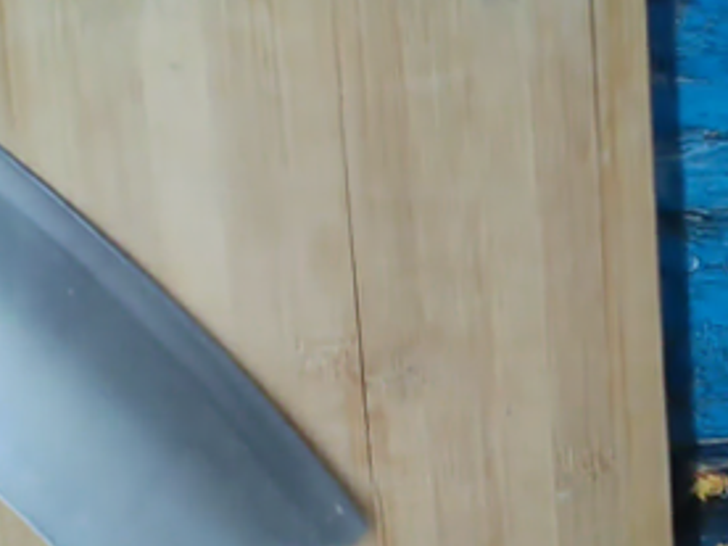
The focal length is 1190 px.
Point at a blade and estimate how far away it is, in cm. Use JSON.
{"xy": [9, 336], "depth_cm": 37.1}
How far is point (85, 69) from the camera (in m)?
0.365
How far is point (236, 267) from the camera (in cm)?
37.4
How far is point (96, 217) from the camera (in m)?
0.370
